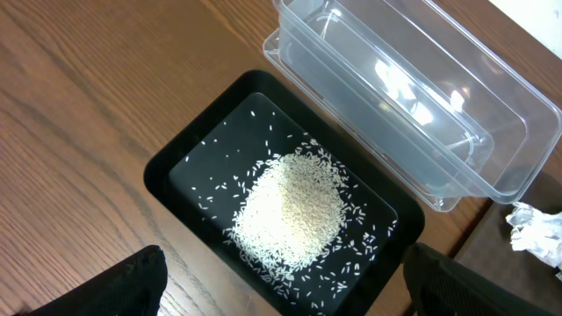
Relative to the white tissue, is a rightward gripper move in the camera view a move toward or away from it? toward
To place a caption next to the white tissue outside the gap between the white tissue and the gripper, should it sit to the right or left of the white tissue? right
